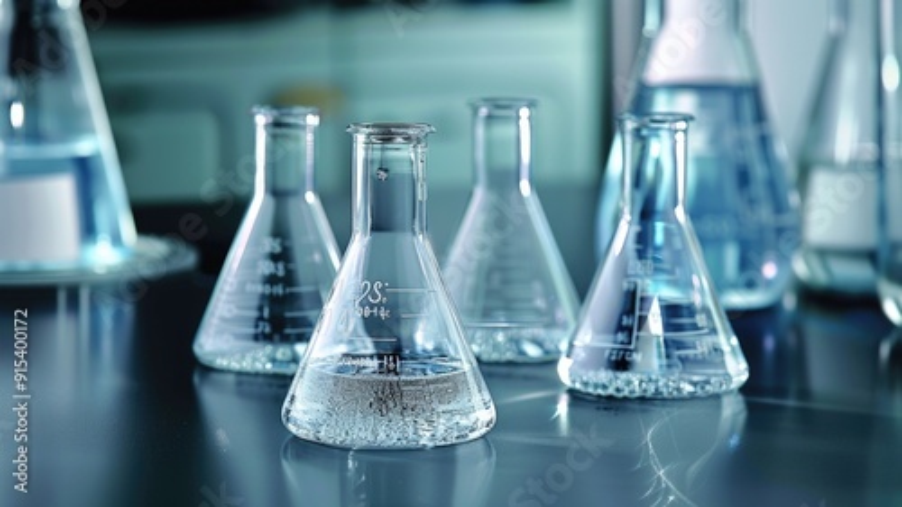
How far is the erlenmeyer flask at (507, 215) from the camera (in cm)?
105.8
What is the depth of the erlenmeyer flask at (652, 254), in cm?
97.5
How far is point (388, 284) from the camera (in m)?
0.891
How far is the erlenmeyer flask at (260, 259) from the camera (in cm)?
102.6
